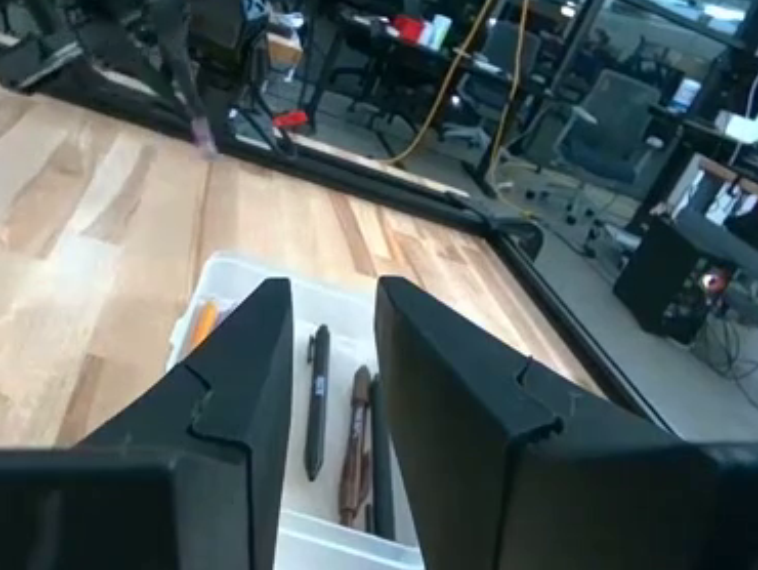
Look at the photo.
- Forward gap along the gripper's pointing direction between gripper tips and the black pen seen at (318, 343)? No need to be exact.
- Roughly 11 inches
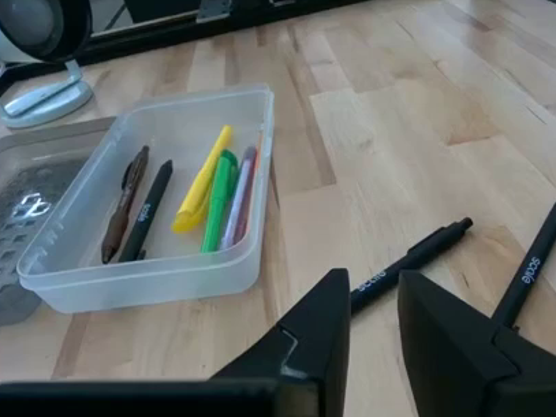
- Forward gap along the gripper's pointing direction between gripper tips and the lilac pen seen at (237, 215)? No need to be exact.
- Roughly 7 inches
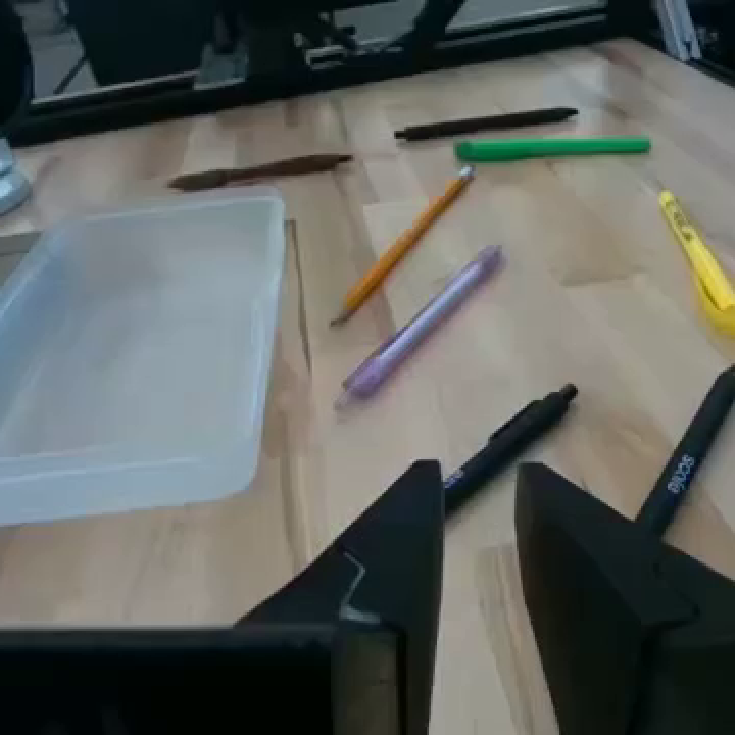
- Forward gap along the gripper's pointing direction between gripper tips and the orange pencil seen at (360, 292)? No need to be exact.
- Roughly 10 inches
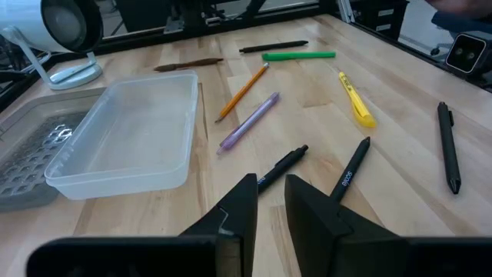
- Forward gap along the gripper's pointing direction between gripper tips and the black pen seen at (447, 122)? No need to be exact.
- Roughly 7 inches
